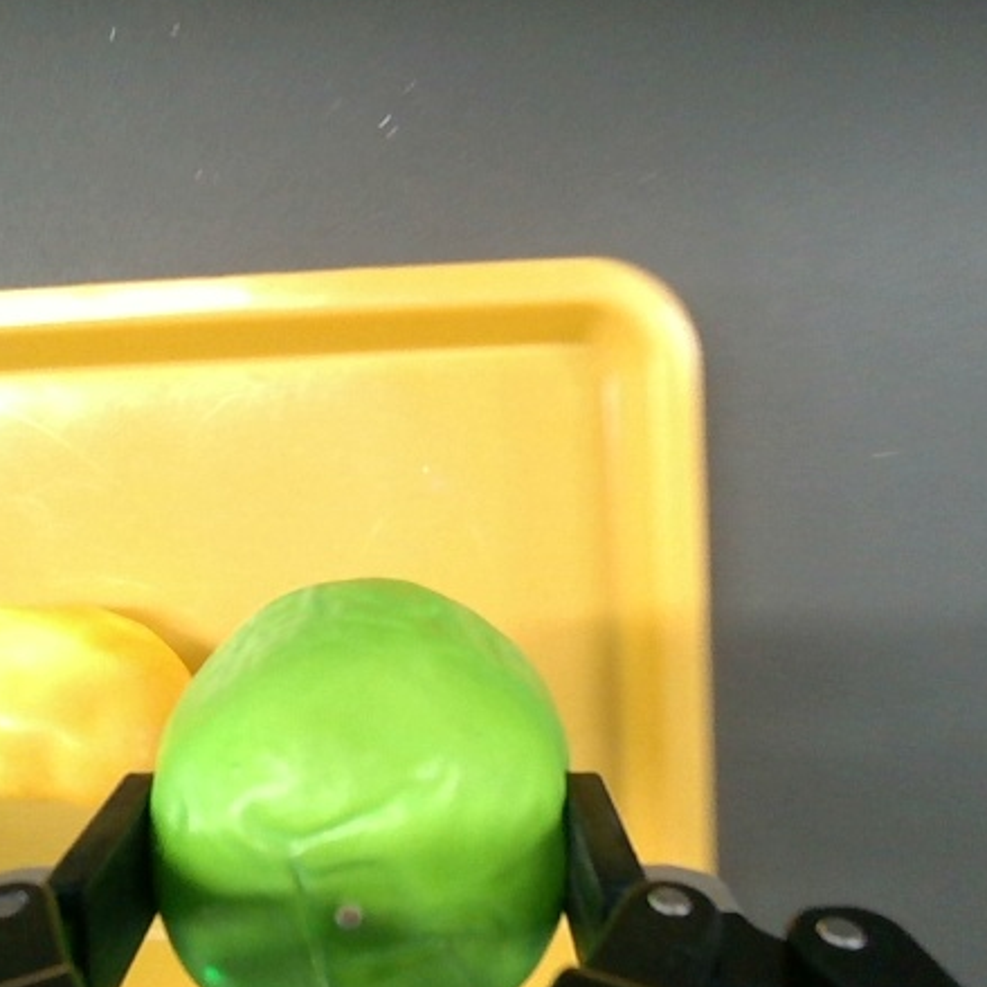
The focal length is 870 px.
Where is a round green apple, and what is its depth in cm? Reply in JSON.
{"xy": [358, 797], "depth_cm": 12.2}
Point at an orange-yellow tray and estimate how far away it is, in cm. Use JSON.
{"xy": [163, 453], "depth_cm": 31.6}
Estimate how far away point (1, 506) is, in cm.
31.8
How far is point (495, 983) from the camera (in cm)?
13.1
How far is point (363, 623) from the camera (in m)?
0.144
